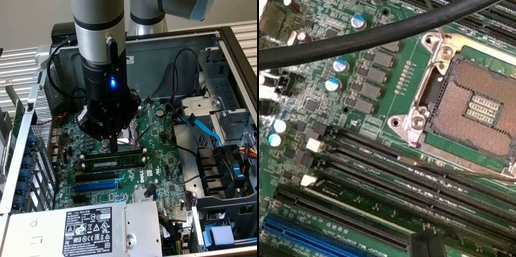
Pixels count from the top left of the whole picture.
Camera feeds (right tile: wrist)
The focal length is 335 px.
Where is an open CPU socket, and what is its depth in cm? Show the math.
Pixel: (490, 107)
Opposite edges: (460, 167), (506, 53)
Apparent size = √((506 - 460)² + (167 - 53)²) = 123 px
True size ≈ 7.7 cm
Distance = focal length · true size / apparent size = 335 · 7.7 / 123 = 21.0 cm
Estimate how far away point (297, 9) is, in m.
0.210
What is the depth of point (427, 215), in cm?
21.2
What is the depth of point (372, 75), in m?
0.206
